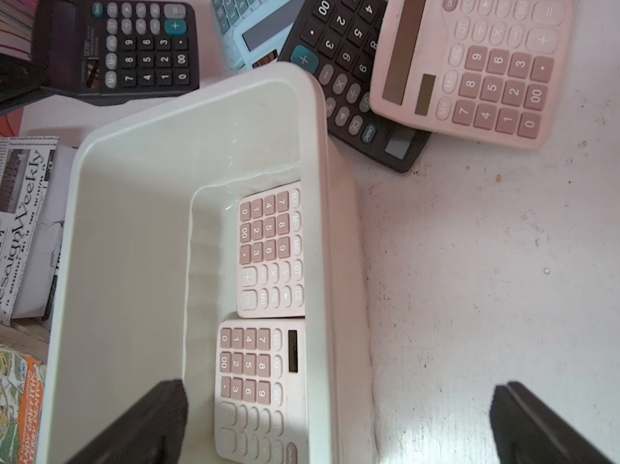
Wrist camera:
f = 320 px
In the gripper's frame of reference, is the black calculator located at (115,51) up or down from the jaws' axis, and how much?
8.7 cm up.
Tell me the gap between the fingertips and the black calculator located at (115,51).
37.4 cm.
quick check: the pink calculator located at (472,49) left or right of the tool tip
Right.
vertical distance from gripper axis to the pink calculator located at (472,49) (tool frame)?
8.8 cm up.
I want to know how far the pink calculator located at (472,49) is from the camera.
26.4 cm.
